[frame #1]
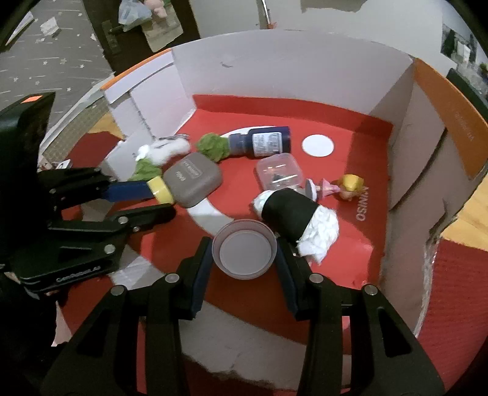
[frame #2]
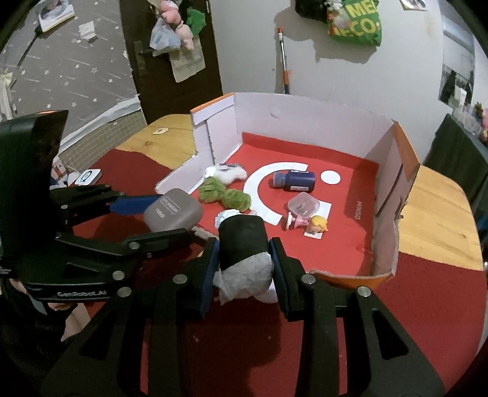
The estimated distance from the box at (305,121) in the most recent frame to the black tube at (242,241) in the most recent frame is 22.8 cm.
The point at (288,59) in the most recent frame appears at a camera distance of 99.9 cm.
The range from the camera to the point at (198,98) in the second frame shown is 132.3 cm.
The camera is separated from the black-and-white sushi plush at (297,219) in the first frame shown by 10.9 cm.
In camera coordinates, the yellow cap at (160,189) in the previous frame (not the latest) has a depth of 14.7 cm.
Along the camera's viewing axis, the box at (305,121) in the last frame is 25.8 cm out.
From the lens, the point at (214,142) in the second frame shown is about 28.2 cm away.
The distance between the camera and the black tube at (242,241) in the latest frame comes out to 10.2 cm.
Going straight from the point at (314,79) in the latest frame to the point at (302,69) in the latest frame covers 10.7 cm.
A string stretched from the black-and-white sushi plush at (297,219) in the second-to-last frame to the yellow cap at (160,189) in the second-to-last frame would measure 11.0 cm.
